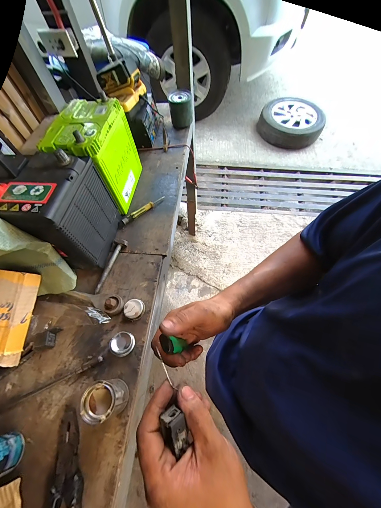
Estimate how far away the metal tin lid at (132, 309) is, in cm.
43.4
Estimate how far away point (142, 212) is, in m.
0.56
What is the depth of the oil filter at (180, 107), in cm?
72.9
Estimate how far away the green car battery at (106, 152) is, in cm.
53.0
